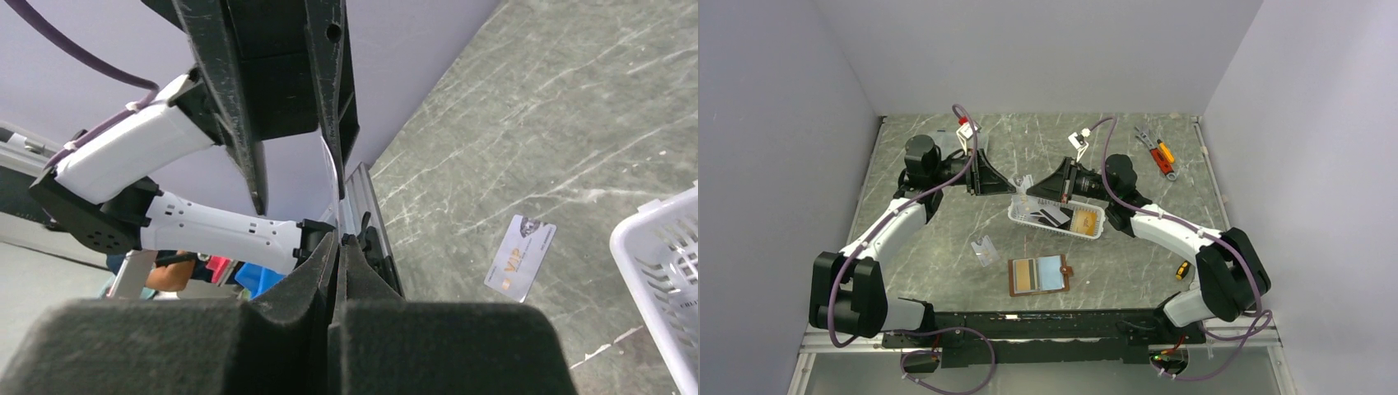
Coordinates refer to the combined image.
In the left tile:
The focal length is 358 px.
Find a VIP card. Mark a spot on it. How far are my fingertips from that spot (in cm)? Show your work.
Where the fingertips would meet: pixel (341, 240), depth ≈ 14.9 cm
VIP card: pixel (521, 258), depth ≈ 37.2 cm
Forward = object depth − fingertip depth = 37.2 − 14.9 = 22.3 cm
Right of the fingertips ≈ 17.9 cm
Down from the fingertips ≈ 4.6 cm
Distance = √(forward² + right² + down²) = √(22.3² + 17.9² + 4.6²) = 29.0 cm
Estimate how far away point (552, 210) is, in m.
0.364
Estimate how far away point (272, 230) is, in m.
0.488
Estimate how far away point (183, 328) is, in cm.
3.1
